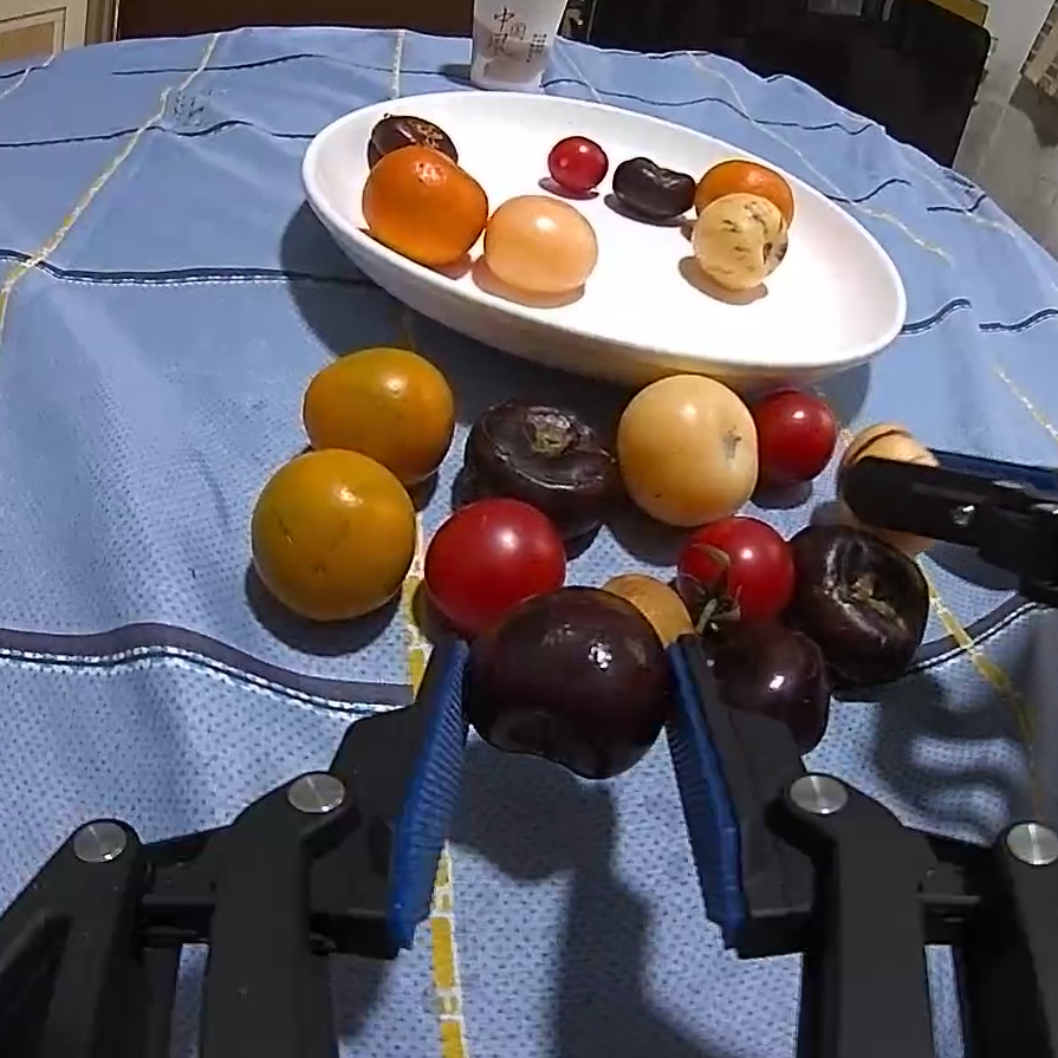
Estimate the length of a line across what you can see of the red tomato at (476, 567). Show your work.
Real size ~ 3.2 cm
Endpoints: (428, 595), (552, 524)
Size in the image = sqrt((552 - 428)**2 + (595 - 524)**2) = 143 px
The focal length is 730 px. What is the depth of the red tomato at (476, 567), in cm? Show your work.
Distance = focal length * real size / size in the image = 730 * 3.2 / 143 = 16.3 cm
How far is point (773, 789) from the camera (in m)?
0.078
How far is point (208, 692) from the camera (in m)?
0.136
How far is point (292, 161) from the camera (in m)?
0.324
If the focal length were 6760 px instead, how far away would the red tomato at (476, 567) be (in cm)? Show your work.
Distance = focal length * real size / size in the image = 6760 * 3.2 / 143 = 151.3 cm
